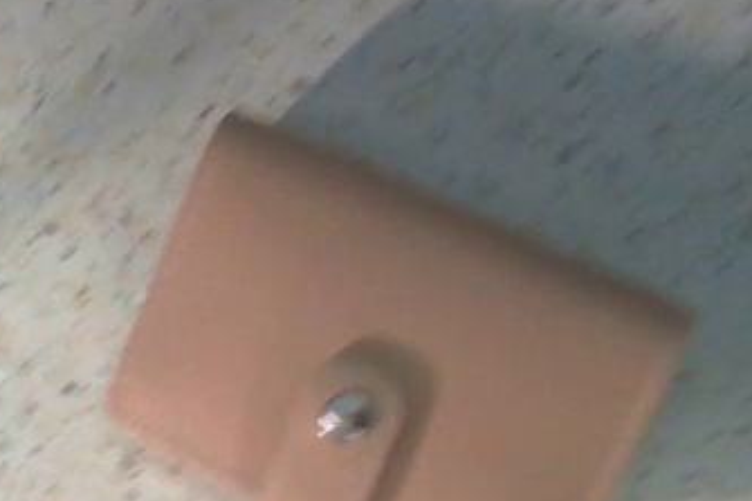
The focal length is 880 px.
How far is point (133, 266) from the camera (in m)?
0.21
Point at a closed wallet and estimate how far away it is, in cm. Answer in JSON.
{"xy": [472, 333], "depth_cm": 17.2}
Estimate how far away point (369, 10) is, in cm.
20.3
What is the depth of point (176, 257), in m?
0.19
